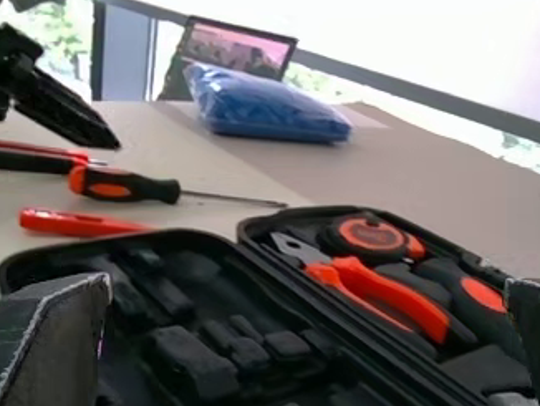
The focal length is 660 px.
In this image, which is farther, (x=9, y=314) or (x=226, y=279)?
(x=226, y=279)

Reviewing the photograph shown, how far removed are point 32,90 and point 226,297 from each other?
223mm

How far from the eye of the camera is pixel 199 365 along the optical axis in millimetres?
283

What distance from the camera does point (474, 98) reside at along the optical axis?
0.970m

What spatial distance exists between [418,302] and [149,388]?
16.4 cm

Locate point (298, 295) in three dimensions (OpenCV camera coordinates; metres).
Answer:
(0.015, 0.049, 0.346)

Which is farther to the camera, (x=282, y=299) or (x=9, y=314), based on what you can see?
(x=282, y=299)

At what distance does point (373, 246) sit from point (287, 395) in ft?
0.557

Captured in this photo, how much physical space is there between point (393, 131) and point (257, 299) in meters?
0.622

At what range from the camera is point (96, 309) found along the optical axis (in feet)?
0.305

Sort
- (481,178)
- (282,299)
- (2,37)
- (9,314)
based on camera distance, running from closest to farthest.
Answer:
(9,314)
(282,299)
(2,37)
(481,178)

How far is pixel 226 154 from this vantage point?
26.87 inches

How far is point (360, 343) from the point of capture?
31.1 cm

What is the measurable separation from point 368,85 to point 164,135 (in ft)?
1.561

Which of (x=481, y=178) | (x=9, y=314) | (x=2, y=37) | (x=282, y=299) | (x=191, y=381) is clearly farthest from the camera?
(x=481, y=178)

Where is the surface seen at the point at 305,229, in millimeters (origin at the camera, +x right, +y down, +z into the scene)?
(25, 19, 459)

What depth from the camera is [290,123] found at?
0.737 meters

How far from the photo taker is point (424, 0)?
1.022 m

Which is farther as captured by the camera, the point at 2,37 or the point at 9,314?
the point at 2,37

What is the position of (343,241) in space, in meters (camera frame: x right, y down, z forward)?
(0.049, 0.025, 0.433)

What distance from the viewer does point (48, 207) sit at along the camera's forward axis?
1.529ft

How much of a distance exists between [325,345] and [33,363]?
256mm

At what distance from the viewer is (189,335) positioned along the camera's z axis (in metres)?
0.303
